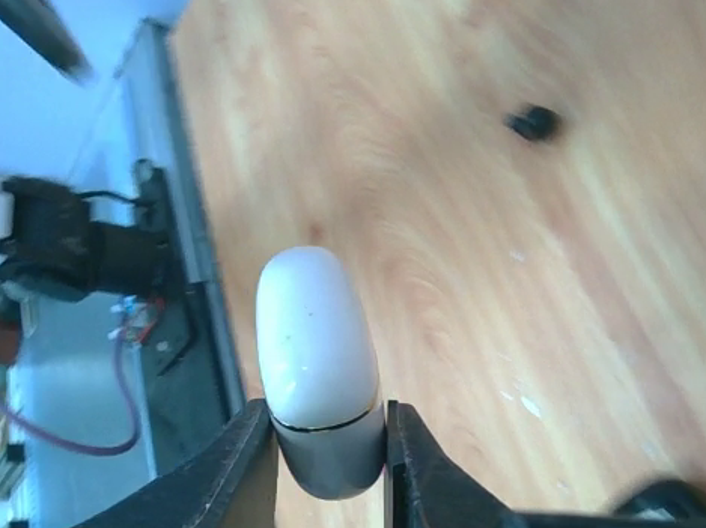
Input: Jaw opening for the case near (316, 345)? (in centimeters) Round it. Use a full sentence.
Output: The width of the case near (316, 345) is 2 cm.
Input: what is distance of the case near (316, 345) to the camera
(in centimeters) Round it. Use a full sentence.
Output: The range from the camera to the case near (316, 345) is 12 cm.
